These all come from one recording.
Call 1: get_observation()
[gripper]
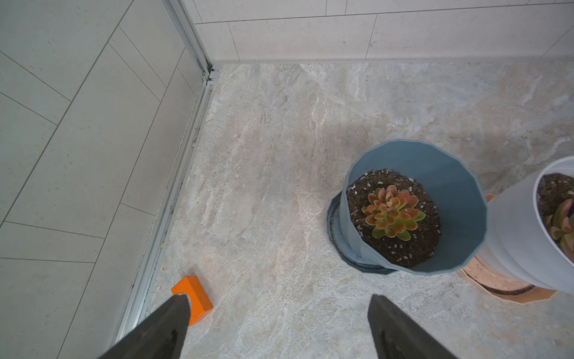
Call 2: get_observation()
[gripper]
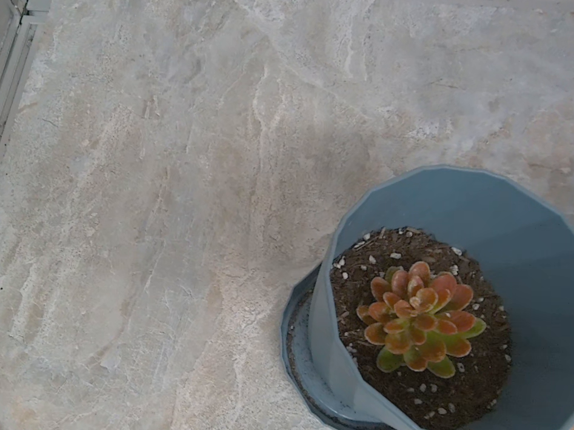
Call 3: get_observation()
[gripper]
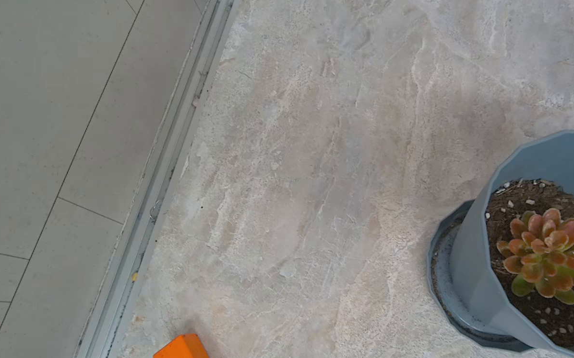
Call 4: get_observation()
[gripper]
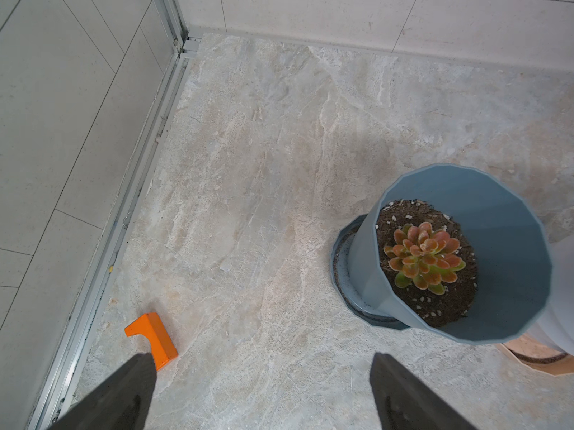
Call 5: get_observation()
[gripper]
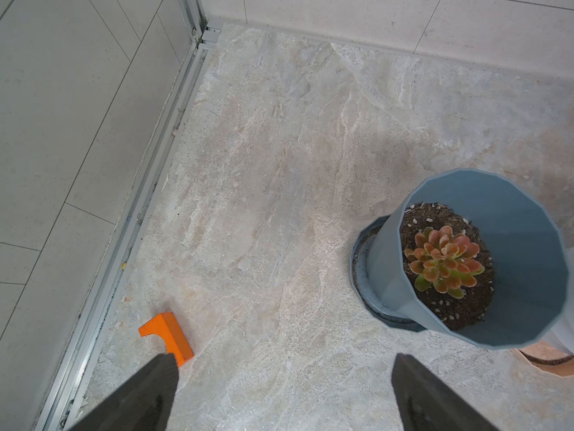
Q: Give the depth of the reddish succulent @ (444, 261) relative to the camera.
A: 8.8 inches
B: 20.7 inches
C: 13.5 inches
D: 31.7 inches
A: A
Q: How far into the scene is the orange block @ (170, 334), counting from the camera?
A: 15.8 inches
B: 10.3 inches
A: B
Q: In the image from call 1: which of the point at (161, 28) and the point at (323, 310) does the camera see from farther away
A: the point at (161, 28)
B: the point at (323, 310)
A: A
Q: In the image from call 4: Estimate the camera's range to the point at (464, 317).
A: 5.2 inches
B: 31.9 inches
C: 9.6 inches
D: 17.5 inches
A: C
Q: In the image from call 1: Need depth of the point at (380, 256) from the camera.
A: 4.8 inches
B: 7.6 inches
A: B
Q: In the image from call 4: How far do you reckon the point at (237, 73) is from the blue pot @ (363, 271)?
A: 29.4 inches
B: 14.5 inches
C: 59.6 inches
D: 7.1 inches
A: B
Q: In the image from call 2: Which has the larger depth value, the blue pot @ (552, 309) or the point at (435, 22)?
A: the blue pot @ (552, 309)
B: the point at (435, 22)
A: B
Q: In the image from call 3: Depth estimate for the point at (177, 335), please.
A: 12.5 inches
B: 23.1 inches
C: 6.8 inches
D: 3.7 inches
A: A
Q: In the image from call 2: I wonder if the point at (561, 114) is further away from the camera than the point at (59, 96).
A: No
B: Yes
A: B
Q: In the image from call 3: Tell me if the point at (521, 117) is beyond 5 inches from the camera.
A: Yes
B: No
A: A
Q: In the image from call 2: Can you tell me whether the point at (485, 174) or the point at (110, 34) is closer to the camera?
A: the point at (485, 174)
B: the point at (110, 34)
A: A
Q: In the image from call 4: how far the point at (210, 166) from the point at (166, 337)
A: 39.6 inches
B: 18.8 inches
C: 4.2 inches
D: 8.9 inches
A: D
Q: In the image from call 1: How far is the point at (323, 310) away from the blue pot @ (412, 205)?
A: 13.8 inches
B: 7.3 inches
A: B
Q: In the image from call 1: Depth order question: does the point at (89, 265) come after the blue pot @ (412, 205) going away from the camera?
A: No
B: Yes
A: B
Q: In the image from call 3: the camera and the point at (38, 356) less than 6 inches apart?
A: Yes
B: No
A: B
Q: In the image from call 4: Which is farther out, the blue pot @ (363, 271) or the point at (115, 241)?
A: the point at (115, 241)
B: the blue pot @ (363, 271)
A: A
